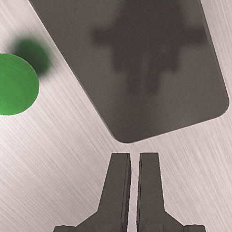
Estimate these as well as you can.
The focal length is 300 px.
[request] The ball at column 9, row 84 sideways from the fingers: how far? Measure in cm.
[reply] 5.9 cm left
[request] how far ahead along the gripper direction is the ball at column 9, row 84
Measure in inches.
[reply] 0.7 in
